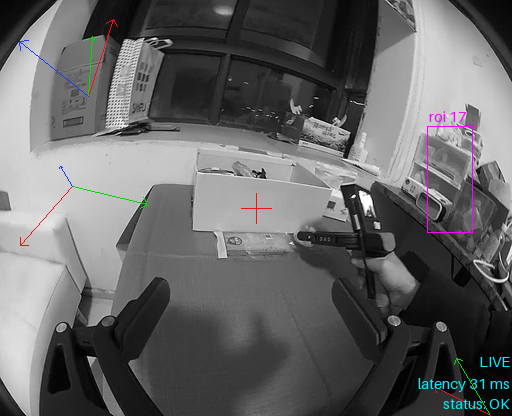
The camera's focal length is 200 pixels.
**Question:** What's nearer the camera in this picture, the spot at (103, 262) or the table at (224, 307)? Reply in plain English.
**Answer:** It's the table at (224, 307).

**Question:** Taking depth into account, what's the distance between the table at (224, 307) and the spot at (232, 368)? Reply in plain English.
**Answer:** Best guess: 8.7 centimetres.

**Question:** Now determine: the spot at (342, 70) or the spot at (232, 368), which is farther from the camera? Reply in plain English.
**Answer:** I'd go with the spot at (342, 70).

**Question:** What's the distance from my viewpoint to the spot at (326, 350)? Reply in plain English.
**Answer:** About 21.0 centimetres from the camera.

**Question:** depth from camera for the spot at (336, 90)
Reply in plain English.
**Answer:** The spot at (336, 90) sits about 96.0 centimetres away.

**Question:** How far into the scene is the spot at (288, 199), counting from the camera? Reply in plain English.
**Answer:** Approximately 38.5 centimetres.

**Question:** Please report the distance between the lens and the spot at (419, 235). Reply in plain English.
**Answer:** I'd say 92.1 centimetres.

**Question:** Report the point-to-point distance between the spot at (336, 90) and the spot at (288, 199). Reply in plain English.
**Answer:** Roughly 107.8 centimetres in a straight line.

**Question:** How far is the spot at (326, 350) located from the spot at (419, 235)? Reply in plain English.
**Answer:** 120.9 centimetres or so.

